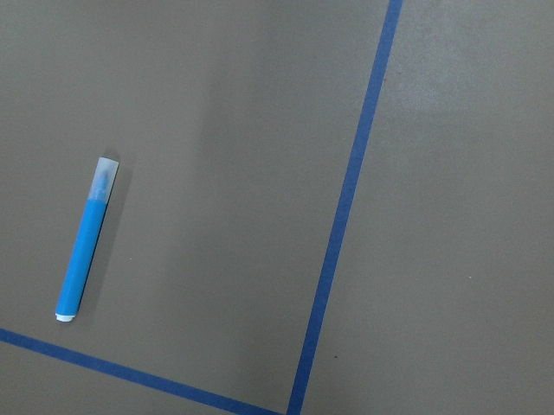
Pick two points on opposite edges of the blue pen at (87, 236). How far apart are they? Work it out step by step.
Physical size ≈ 13.2 cm
Edge pixels: (63, 321), (109, 159)
Size in pixels = √((109 − 63)² + (321 − 159)²) = 168 px
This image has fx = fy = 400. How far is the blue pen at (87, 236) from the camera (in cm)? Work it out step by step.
Distance from the camera = focal length × physical size / size in pixels = 400 × 13.2 / 168 = 31.4 cm
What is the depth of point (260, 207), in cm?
31.3
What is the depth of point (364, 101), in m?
0.310
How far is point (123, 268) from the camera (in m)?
0.322
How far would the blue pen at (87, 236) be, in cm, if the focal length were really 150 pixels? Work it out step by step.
Distance from the camera = focal length × physical size / size in pixels = 150 × 13.2 / 168 = 11.8 cm
